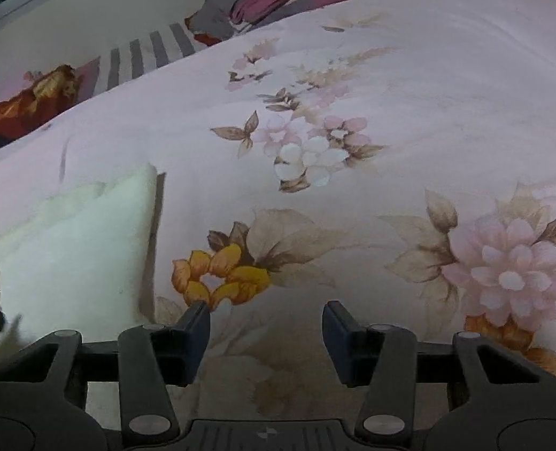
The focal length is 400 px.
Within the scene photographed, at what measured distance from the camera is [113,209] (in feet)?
1.047

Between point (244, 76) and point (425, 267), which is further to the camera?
point (244, 76)

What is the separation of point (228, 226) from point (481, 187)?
0.181 m

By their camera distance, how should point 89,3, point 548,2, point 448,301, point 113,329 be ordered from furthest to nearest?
point 89,3 > point 548,2 > point 113,329 > point 448,301

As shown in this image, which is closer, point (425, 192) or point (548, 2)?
point (425, 192)

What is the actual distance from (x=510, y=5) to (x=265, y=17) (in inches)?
35.16

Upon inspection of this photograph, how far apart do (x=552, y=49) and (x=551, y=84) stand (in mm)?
91

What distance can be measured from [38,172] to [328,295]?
0.372 m

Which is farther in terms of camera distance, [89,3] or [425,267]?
[89,3]

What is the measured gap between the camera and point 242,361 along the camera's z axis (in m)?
0.209

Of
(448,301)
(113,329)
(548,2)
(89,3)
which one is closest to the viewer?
(448,301)

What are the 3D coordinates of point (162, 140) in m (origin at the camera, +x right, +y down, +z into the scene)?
(-0.116, -0.085, 0.383)

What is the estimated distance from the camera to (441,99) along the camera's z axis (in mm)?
324

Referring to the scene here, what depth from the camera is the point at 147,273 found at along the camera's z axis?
0.876 ft

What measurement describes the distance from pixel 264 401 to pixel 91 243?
0.195 meters

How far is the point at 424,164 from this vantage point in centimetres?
27.7

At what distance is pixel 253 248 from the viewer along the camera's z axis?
0.864 ft

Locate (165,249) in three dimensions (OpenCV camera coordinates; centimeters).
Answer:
(-8.1, 1.8, 27.9)

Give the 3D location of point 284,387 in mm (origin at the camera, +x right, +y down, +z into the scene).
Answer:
(4, 84, 193)

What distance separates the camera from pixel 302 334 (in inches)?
8.37

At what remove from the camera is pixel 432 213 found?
0.804ft

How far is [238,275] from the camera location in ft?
0.824

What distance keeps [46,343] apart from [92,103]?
0.497 meters
